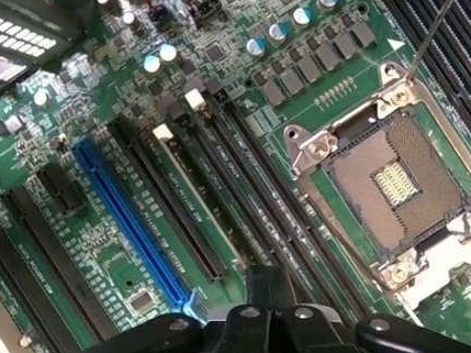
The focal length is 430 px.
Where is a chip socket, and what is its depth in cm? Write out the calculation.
Location: (390, 174)
Edges: (362, 133), (430, 235)
Apparent size = sqrt((430 - 362)^2 + (235 - 133)^2) = 123 px
Actual size ≈ 5.8 cm
Distance = focal length * actual size / apparent size = 430 * 5.8 / 123 = 20.3 cm
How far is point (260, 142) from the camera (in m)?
0.211
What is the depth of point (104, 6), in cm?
20.8
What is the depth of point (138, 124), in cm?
20.9
